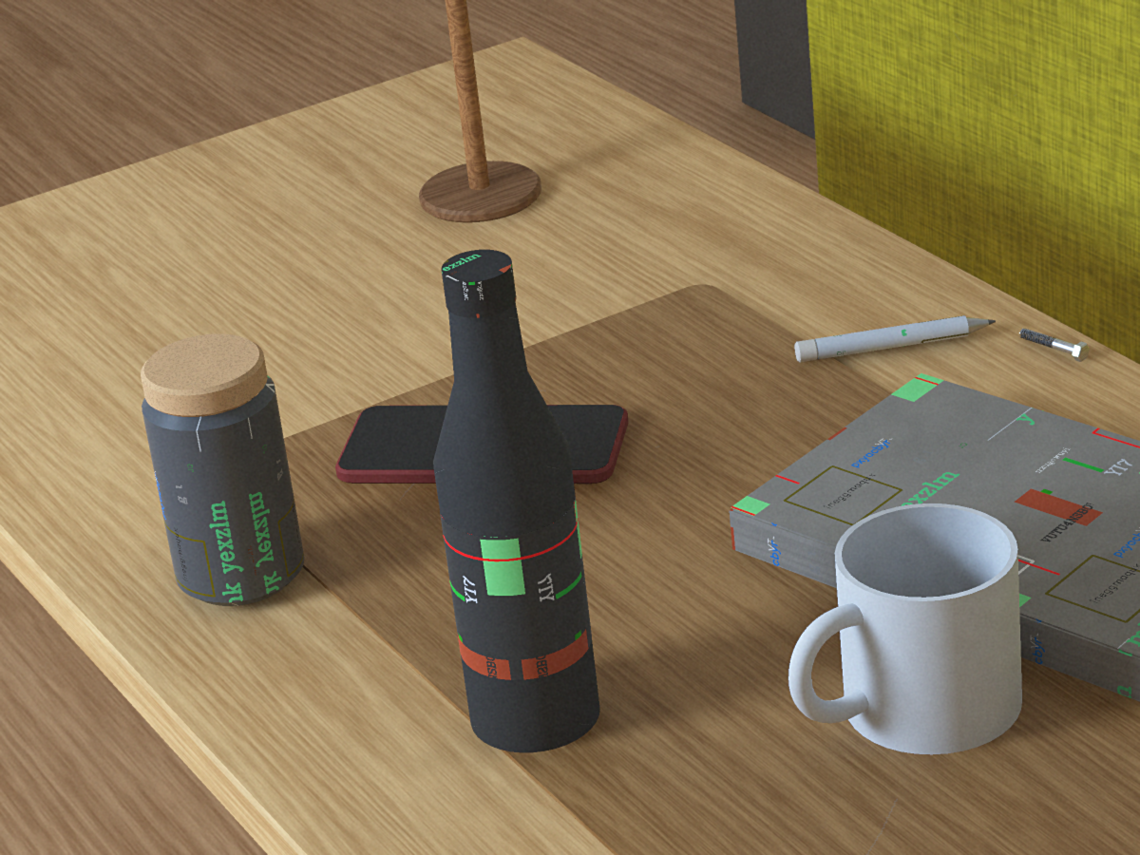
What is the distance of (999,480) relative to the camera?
1.423 metres

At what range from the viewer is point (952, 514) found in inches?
51.11

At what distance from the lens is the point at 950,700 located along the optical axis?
126.0cm

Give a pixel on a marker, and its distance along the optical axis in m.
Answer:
(888,337), 1.593 m

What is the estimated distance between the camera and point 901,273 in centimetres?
168.3

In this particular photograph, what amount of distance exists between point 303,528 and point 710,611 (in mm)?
233

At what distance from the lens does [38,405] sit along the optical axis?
64.92 inches

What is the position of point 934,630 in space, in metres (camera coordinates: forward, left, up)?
(1.242, -0.156, -0.087)

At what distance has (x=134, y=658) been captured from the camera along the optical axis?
1410 millimetres

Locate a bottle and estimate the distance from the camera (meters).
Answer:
[510,526], 1.247 meters

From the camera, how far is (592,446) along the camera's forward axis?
4.998 feet

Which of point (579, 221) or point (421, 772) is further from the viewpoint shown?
point (579, 221)

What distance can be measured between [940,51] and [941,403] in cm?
63.4

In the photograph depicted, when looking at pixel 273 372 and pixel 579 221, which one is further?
pixel 579 221

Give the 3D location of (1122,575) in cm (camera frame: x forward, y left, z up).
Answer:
(133.9, -25.5, -6.8)

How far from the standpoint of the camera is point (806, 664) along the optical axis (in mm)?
1247

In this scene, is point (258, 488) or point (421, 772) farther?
point (258, 488)

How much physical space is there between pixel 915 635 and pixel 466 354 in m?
0.227

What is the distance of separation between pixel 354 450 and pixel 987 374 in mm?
344
